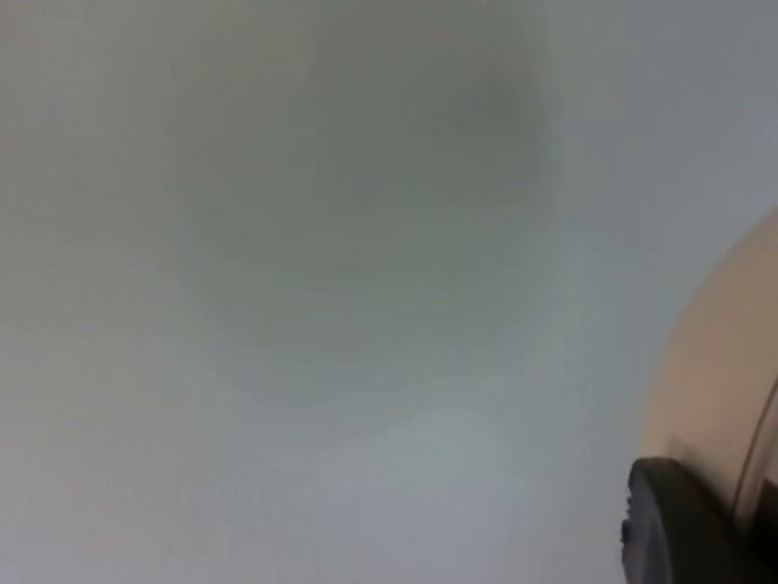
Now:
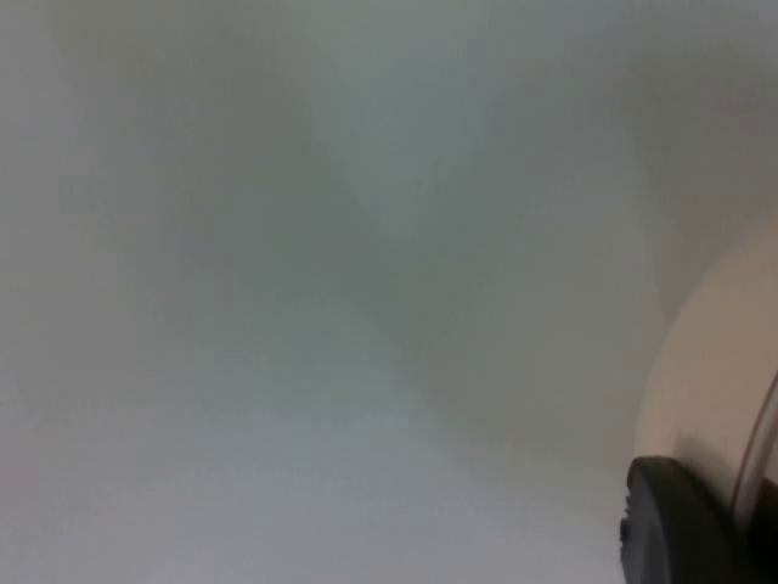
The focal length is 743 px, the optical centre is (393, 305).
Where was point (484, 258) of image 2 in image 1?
[555, 480]
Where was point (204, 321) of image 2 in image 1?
[351, 504]
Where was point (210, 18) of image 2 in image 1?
[413, 284]
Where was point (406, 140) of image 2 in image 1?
[521, 390]
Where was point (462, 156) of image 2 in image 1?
[554, 407]
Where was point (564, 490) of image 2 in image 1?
out of view
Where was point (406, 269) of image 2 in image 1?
[504, 481]
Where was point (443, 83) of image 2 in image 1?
[552, 356]
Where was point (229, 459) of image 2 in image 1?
out of view
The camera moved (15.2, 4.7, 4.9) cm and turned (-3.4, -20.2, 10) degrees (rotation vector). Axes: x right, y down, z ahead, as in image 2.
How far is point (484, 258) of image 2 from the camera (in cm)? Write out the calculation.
Same point in image 1: (555, 480)
Lens distortion: small
Without the rotation = (555, 480) rotated by (3.4, 20.2, -10) degrees = (892, 398)
Shift in x = 892 - 484 = 408 px
Pixels from centre = 892 - 393 = 499 px
Depth = (focal length * move right - pixels from centre * move ahead) / shift = (743 * 15.2 - 499 * 4.9) / 408 = (11293.6 - 2445.1) / 408 = 8848.5 / 408 = 21.7 cm
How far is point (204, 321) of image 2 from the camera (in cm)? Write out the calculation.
Same point in image 1: (351, 504)
Lens distortion: small
Without the rotation = (351, 504) rotated by (3.4, 20.2, -10) degrees = (651, 447)
Shift in x = 651 - 204 = 447 px
Pixels from centre = 651 - 393 = 258 px
Depth = (focal length * move right - pixels from centre * move ahead) / shift = (743 * 15.2 - 258 * 4.9) / 447 = (11293.6 - 1264.2) / 447 = 10029.4 / 447 = 22.4 cm
